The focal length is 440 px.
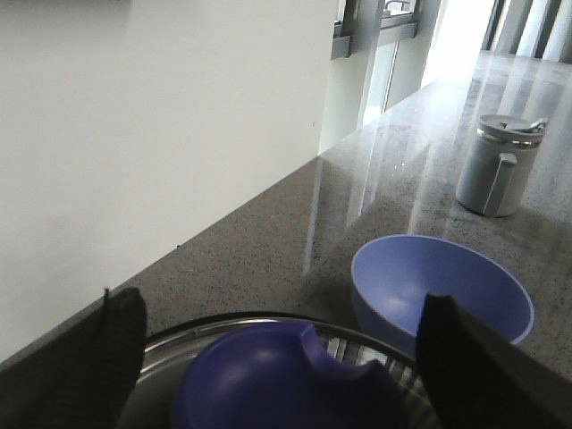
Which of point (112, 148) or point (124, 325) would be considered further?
point (112, 148)

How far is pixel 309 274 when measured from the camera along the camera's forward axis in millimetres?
474

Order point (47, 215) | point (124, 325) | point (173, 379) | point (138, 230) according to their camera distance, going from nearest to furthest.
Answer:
1. point (124, 325)
2. point (173, 379)
3. point (47, 215)
4. point (138, 230)

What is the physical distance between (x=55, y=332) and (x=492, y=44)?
2.245 metres

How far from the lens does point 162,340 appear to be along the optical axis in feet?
0.671

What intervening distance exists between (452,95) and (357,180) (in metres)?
0.683

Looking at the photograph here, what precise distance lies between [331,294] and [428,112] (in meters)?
0.738

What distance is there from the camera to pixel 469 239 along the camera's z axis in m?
0.568

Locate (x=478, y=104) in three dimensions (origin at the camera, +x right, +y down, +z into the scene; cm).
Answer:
(50.1, -24.1, 115.7)

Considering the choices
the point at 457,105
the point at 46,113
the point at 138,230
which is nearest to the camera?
the point at 46,113

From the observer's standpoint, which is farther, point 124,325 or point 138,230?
point 138,230

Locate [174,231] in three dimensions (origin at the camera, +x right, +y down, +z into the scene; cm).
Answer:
(-12.1, 3.7, 47.9)

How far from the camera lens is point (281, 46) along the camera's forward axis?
532 millimetres

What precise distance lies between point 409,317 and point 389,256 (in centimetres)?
6.0

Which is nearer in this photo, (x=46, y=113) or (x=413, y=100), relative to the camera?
(x=46, y=113)

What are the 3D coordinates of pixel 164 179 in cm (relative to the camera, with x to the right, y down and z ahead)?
(-12.0, -1.7, 43.4)

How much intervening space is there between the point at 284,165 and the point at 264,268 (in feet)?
0.719

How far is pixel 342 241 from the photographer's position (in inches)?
21.10

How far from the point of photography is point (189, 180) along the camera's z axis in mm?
468

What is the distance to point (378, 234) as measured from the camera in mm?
558

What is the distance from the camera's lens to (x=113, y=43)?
0.332 meters

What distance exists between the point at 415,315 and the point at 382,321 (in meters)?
0.087

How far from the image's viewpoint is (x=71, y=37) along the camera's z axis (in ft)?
0.993
